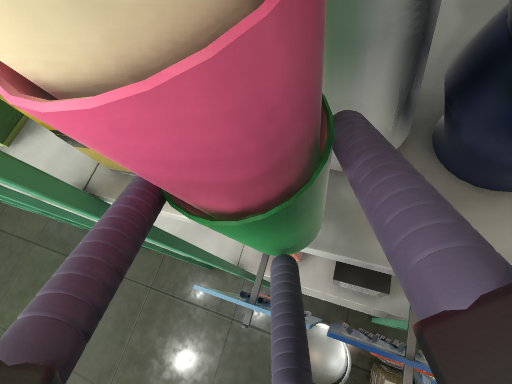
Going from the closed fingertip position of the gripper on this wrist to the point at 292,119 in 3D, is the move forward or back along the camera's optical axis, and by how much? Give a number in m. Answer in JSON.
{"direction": "back", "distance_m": 0.075}

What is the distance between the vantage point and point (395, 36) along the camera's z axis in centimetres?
12.8

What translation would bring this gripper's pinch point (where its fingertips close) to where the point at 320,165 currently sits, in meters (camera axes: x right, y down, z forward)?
(0.020, -0.009, -0.044)

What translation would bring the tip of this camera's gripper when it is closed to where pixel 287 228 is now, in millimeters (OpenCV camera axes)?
(11, 17, -21)

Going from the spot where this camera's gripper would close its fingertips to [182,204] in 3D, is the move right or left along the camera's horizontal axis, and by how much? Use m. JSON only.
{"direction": "left", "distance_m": 0.034}

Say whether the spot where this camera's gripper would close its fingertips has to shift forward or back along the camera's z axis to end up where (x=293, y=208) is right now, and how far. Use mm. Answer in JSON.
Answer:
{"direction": "back", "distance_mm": 41}

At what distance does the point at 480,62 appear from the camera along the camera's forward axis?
14.9 centimetres

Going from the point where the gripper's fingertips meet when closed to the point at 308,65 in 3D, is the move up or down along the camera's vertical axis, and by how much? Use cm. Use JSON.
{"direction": "up", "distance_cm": 2.7}

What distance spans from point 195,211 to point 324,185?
0.06 metres

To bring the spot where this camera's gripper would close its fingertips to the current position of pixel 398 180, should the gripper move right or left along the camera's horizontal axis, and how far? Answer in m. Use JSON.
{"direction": "right", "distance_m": 0.030}

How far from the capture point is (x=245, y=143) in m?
0.06

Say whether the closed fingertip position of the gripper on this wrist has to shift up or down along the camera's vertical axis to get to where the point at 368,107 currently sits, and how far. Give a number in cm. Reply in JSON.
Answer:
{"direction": "up", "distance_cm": 5.2}

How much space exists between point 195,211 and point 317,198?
0.183 ft

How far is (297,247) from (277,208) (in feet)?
0.28

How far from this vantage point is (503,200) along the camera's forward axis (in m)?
0.20

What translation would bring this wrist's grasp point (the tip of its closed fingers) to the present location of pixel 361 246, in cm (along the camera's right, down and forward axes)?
(8.0, 4.3, 6.9)

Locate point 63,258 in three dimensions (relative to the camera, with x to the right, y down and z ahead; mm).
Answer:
(-1462, 505, 2024)

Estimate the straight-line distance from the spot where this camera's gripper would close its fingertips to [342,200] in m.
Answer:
0.11

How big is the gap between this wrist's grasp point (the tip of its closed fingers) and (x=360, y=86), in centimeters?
8.3

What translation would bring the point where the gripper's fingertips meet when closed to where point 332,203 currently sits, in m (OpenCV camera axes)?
(0.063, 0.010, 0.089)
